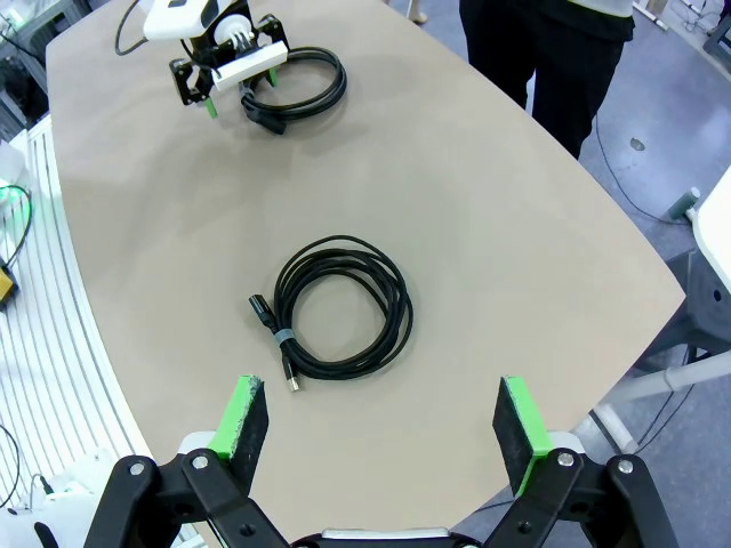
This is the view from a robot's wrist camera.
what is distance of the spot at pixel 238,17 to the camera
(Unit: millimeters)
365 mm
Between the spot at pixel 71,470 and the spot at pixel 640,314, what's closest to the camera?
The spot at pixel 640,314
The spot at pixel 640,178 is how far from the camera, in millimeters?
1479 mm
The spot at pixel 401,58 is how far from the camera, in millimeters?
531 mm
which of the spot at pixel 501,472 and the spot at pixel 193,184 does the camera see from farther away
The spot at pixel 193,184
